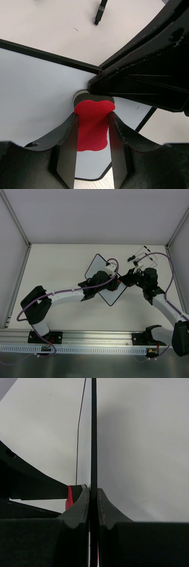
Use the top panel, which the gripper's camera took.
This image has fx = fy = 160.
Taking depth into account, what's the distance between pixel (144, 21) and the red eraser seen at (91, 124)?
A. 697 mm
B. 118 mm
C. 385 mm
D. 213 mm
C.
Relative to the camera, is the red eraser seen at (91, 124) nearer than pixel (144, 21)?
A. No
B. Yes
B.
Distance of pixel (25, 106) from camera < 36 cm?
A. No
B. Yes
B.
